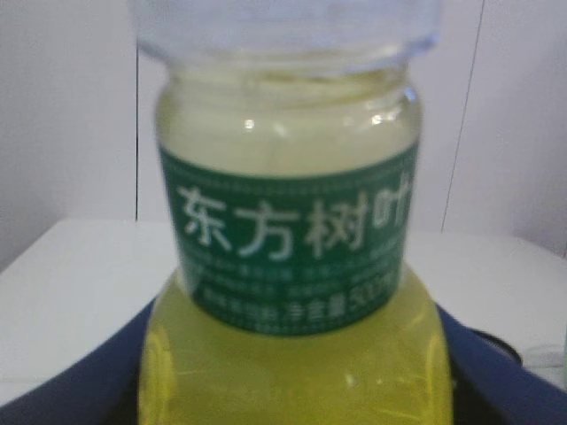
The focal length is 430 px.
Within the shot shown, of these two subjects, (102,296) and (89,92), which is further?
(89,92)

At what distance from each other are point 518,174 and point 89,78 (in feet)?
3.239

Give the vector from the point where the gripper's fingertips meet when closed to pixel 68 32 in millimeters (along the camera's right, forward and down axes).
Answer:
(-392, 676, -333)

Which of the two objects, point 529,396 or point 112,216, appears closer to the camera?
point 529,396

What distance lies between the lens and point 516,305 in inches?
32.59

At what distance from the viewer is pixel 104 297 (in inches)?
27.72

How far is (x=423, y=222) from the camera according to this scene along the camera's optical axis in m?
1.101

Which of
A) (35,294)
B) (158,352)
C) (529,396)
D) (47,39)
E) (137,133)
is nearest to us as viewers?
(529,396)

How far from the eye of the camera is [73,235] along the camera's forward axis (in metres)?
0.934

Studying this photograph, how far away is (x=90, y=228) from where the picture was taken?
0.978 metres

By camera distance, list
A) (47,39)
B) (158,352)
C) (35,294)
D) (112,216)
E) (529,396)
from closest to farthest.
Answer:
(529,396) < (158,352) < (35,294) < (47,39) < (112,216)

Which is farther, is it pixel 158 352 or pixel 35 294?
pixel 35 294

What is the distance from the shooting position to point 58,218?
3.161ft

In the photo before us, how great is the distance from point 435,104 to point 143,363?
0.984 m

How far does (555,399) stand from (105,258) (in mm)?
872

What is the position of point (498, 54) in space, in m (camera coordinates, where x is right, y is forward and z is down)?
(0.456, 0.937, -0.307)

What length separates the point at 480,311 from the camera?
79.2cm

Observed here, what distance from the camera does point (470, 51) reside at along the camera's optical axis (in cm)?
92.9

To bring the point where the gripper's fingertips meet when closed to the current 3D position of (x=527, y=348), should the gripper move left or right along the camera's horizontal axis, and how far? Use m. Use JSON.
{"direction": "right", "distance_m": 0.375}

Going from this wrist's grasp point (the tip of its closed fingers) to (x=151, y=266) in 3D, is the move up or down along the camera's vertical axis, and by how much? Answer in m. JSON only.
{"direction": "down", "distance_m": 0.098}

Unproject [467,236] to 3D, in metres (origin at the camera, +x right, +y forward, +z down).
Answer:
(0.508, 1.216, 0.107)

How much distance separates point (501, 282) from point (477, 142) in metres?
0.324

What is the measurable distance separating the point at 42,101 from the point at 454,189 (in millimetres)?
925

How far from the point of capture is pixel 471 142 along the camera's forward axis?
3.348ft

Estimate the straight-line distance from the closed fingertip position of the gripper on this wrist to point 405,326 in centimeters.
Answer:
3.1

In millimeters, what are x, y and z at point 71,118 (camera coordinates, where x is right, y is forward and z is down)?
(-418, 864, -158)

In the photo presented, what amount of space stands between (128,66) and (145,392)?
84.3cm
